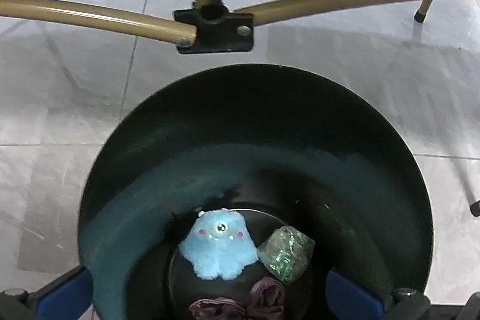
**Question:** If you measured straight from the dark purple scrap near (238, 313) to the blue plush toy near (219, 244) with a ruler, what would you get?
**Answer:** 86 mm

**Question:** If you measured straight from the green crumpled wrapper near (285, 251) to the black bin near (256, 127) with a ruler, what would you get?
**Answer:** 175 mm

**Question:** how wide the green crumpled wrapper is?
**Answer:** 60 mm

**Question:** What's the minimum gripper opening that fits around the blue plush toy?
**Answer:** 83 mm

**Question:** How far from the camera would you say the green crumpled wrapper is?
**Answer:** 417 mm

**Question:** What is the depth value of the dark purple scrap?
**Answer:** 410 mm

